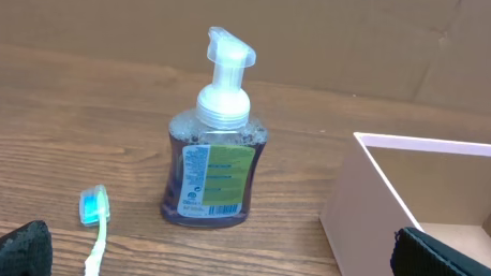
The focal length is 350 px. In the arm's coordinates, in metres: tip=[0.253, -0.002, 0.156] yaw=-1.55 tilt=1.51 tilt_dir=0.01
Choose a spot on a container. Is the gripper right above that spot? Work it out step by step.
Container: pixel (360, 214)
Spot straight below the gripper: below the picture
Offset right in the picture ≈ 0.126 m
Offset up in the picture ≈ 0.133 m
Picture right, in the arm's axes = (cos(yaw), sin(yaw)) = (cos(-1.55), sin(-1.55)) = (0.021, -1.000)
Picture up, in the arm's axes = (-sin(yaw), cos(yaw)) = (1.000, 0.021)
Move = offset right × picture right + offset up × picture up = 0.126 × (0.021, -1.000) + 0.133 × (1.000, 0.021) = (0.136, -0.123) m
New position = tip + move = (0.253, -0.002) + (0.136, -0.123) = (0.389, -0.125) m
Distance to move = √(0.136² + (-0.123)²) = 0.183 m
Lined up (within 0.02 m)? 0.183 ≥ 0.02, so no
